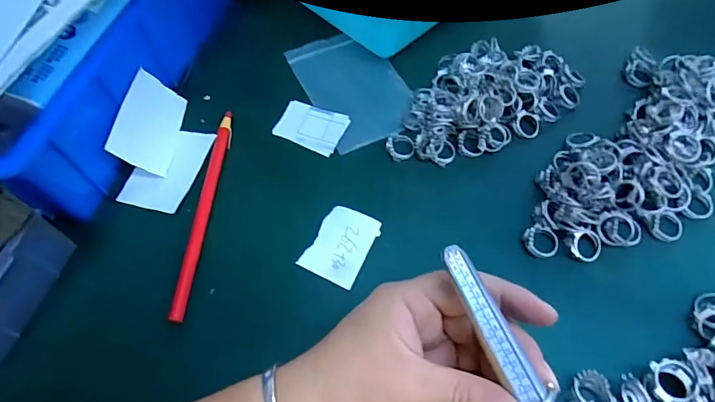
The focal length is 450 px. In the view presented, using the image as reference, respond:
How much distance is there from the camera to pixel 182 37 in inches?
14.69

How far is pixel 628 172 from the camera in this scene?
0.311 metres

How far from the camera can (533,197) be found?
323mm

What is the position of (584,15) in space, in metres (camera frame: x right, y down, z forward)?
(0.227, -0.186, 0.448)

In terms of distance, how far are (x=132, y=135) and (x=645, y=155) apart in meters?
0.360

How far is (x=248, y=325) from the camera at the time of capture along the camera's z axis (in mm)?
285

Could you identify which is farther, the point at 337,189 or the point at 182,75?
the point at 182,75

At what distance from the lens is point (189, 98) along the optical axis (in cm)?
37.8

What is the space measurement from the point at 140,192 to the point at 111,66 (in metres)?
0.090

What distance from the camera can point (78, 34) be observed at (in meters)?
0.287

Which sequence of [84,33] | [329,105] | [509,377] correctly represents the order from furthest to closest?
[329,105] > [84,33] > [509,377]

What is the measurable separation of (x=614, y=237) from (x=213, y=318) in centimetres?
26.7

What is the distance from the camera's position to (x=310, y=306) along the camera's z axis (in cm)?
28.9

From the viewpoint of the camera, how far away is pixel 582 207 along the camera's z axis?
0.305 m

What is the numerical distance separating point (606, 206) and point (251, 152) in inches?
10.25

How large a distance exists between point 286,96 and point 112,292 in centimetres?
19.8

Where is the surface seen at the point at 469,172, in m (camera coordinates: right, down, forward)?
(0.083, -0.021, 0.333)

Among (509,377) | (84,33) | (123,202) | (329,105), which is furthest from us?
(329,105)

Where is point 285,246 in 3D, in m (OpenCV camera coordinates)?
(-0.050, 0.032, 0.314)

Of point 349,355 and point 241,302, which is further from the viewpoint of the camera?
point 241,302

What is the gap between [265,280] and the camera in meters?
0.300

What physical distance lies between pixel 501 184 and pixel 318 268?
145 millimetres

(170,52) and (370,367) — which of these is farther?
(170,52)
